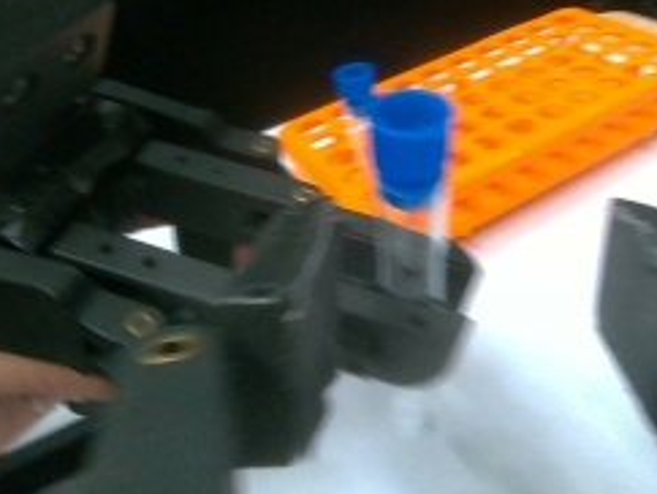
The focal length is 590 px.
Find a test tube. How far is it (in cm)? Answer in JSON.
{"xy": [411, 112], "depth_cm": 11.8}
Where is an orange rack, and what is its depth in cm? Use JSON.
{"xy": [563, 88], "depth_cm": 34.9}
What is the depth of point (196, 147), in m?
0.169
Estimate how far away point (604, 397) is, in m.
0.244
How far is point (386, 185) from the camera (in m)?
0.119
